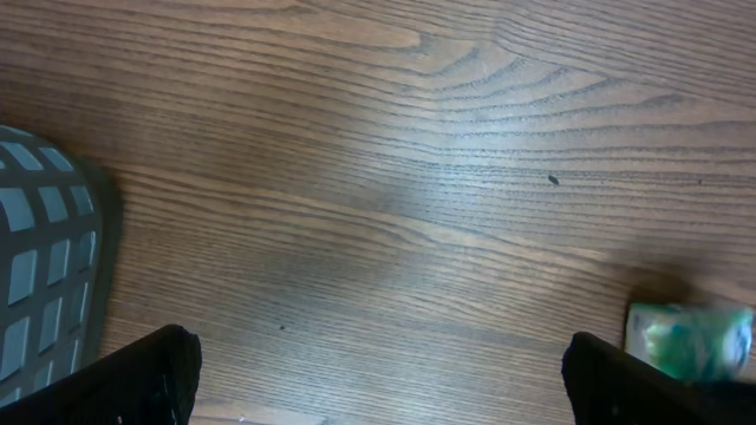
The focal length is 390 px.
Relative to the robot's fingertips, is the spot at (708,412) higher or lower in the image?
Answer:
lower
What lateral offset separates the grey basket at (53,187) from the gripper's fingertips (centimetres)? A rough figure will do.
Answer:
left by 16 centimetres
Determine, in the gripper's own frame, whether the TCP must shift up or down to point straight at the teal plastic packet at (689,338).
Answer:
down
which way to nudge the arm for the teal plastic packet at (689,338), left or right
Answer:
right
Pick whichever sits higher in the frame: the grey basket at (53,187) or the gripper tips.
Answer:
the grey basket at (53,187)
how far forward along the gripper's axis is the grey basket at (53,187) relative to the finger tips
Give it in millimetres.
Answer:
102 millimetres
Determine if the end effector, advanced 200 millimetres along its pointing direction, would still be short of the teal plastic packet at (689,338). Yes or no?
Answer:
no
